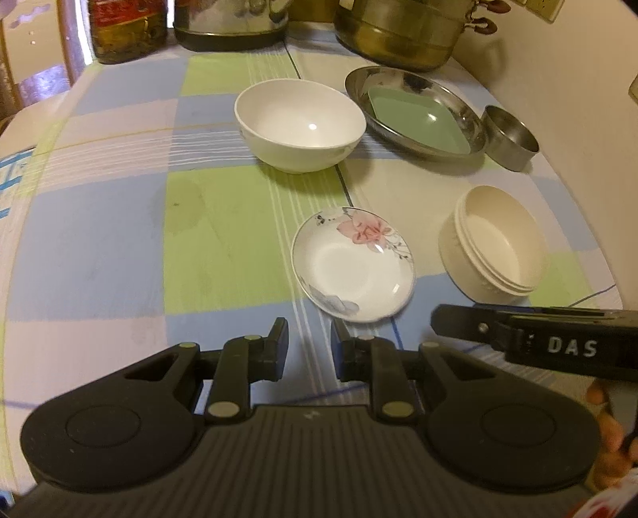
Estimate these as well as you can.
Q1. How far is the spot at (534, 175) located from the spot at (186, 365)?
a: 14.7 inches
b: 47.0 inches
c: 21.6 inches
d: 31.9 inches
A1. c

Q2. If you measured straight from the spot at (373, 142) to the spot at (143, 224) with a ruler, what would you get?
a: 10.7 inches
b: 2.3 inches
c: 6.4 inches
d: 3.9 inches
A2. a

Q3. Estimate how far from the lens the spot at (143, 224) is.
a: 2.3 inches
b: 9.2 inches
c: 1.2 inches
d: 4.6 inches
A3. b

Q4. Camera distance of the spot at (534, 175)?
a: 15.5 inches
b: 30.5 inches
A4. a

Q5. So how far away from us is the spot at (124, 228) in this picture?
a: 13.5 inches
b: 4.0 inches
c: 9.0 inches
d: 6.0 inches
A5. c

